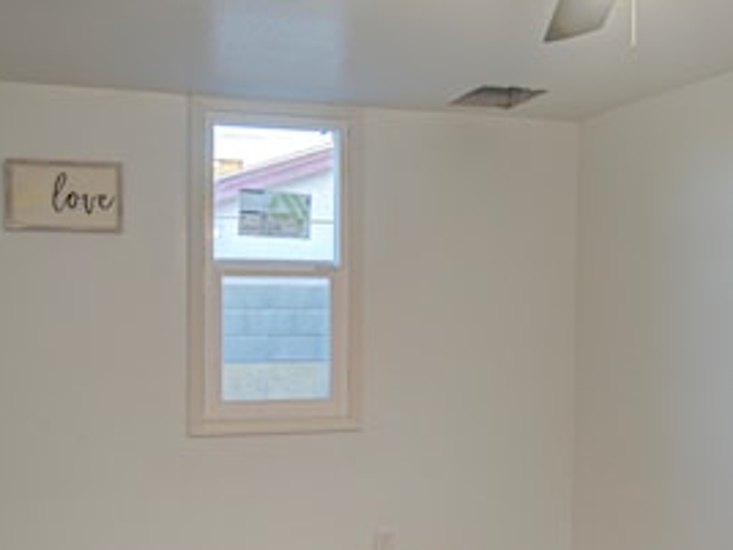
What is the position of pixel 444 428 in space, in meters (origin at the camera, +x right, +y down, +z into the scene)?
(0.31, 0.67, 3.32)

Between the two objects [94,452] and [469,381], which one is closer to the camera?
[94,452]

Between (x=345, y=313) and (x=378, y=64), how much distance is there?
1.01 meters

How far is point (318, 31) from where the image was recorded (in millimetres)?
2347

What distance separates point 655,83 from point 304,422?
181cm

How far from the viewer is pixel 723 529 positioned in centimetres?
277

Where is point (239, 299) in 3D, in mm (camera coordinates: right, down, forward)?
(-529, 107, 3068)

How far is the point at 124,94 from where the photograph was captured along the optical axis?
2883 mm

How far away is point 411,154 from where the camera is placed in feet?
11.0

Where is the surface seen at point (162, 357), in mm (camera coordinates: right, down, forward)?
(-800, 322, 2883)

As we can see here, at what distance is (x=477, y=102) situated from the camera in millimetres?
3258

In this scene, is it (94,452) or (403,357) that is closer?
(94,452)

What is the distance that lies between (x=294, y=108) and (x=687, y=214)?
60.0 inches

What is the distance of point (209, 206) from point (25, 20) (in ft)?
3.32

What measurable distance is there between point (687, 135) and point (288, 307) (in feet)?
5.26

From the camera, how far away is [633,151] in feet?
10.8

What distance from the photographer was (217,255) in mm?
3031

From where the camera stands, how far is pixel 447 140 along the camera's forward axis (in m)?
3.40

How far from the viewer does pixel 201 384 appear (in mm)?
2926

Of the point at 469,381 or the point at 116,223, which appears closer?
the point at 116,223

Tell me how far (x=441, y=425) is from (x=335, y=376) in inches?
20.5
